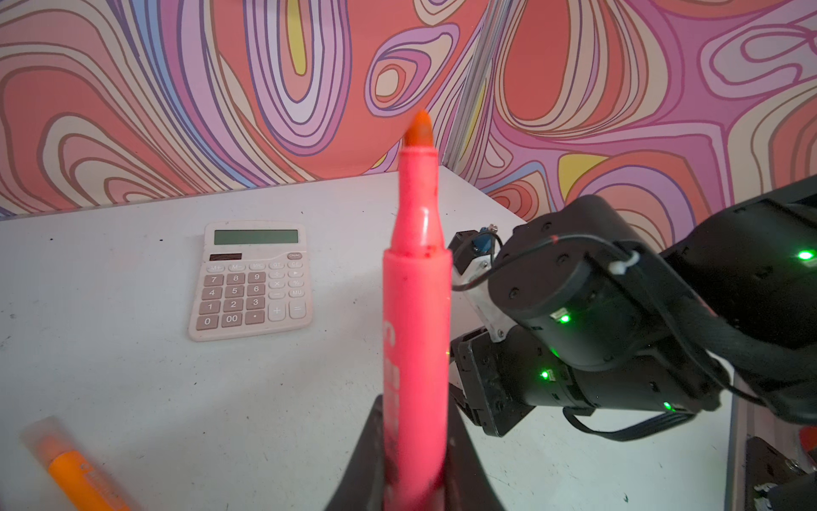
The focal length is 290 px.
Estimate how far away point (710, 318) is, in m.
0.124
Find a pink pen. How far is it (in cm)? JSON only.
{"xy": [418, 256], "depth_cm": 5.5}
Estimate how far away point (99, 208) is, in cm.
41.9
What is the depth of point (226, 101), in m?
0.457
